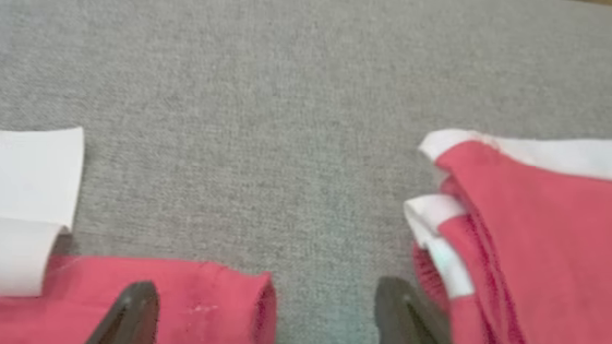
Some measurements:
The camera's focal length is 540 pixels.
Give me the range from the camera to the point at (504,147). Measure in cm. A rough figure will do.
About 15 centimeters from the camera.
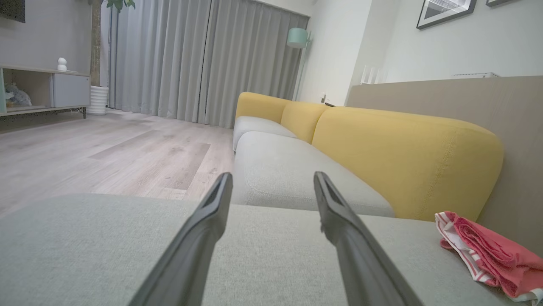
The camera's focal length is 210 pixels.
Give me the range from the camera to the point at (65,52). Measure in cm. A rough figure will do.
About 223 centimeters from the camera.
